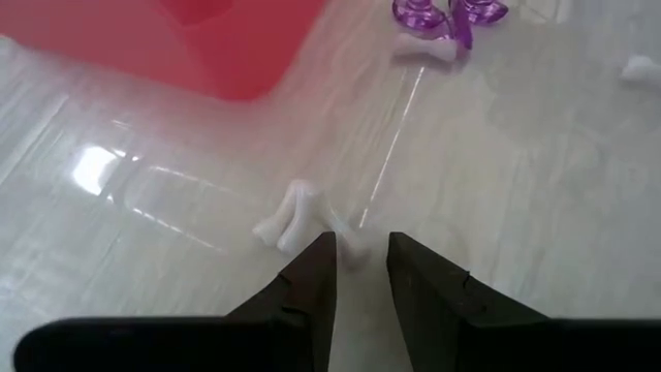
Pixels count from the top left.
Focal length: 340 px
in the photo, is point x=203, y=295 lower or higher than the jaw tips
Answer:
lower
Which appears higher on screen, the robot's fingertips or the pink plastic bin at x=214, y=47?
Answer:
the pink plastic bin at x=214, y=47
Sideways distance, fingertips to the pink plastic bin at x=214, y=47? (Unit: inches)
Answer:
2 left
